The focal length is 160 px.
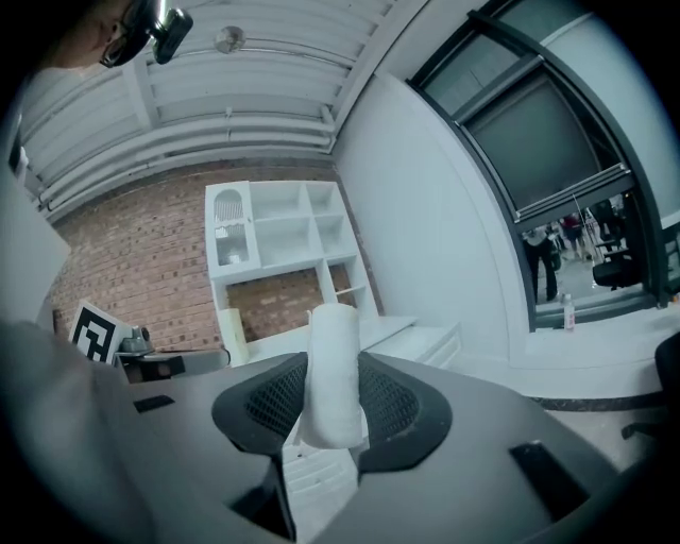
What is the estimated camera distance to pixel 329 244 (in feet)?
4.44

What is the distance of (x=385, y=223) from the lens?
4.117ft

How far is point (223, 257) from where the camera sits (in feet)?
2.64

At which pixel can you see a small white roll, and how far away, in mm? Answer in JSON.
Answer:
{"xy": [333, 372], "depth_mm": 93}

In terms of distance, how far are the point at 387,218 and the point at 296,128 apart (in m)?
1.19

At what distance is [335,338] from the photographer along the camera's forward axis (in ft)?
0.33

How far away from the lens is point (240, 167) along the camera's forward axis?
48.62 inches

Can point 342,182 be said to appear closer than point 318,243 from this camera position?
No

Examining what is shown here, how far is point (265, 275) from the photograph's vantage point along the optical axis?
1056 mm

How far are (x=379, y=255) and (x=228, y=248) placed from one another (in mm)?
1150

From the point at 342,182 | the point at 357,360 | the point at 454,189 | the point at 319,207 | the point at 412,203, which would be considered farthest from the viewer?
the point at 342,182

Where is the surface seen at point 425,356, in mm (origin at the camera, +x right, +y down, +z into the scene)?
(308, 298, 492)

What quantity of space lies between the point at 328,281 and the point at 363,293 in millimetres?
302

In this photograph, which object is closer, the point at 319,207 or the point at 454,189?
the point at 454,189

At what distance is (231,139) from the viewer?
977 millimetres

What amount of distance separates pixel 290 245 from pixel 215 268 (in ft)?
1.90

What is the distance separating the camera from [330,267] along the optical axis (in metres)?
1.38

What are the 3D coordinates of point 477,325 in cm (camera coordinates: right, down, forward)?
(82.7, 31.6, 75.4)
